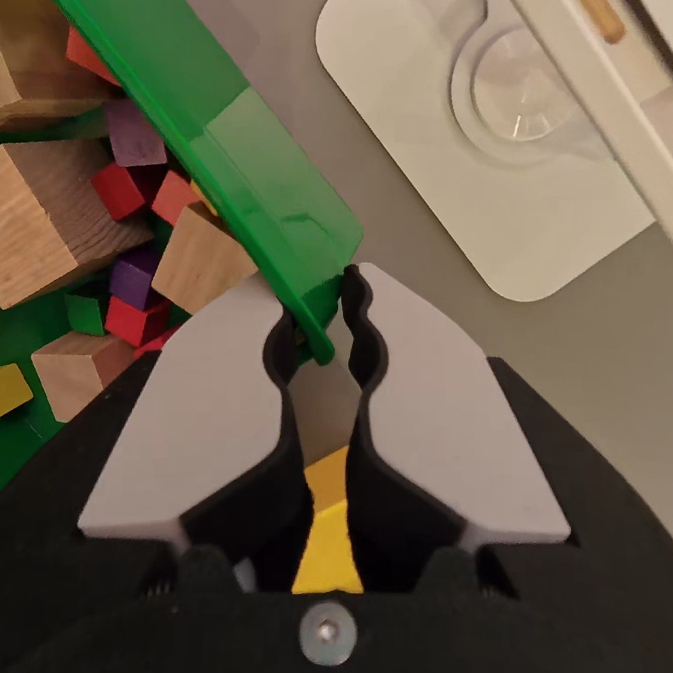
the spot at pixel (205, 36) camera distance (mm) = 156
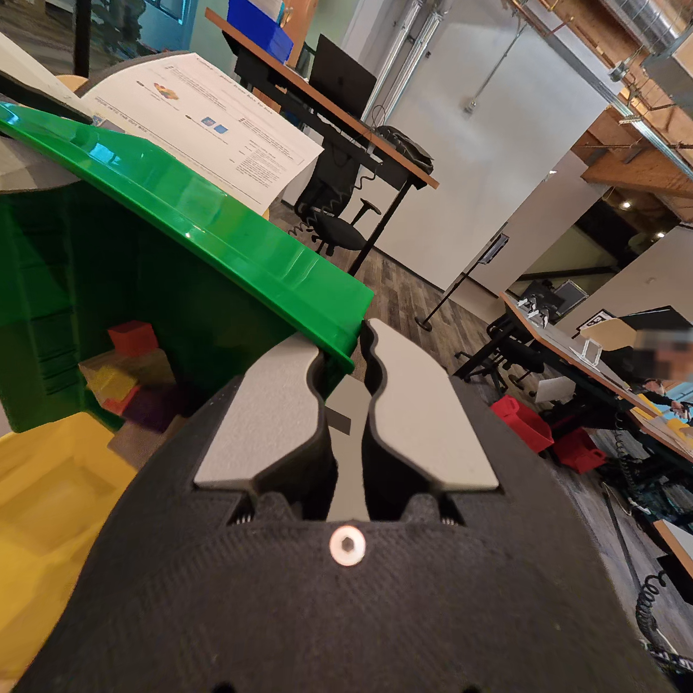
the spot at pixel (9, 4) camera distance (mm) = 3590
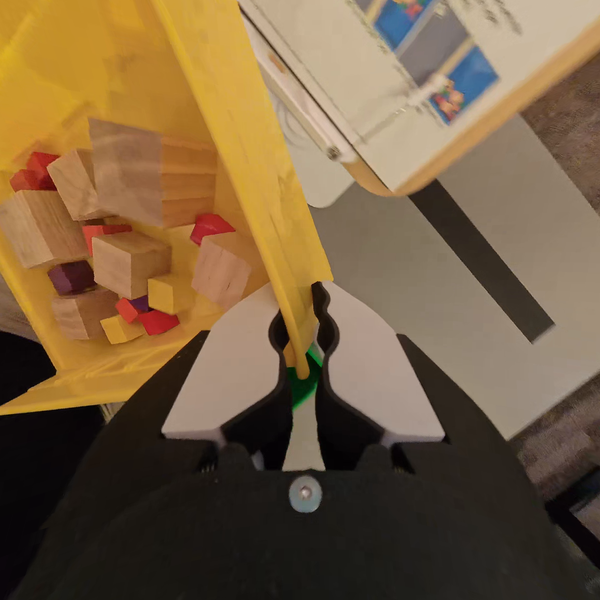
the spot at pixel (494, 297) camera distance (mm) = 445
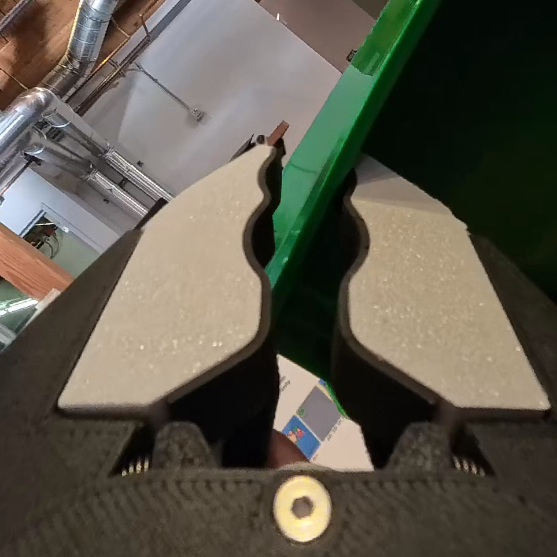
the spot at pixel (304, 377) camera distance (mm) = 480
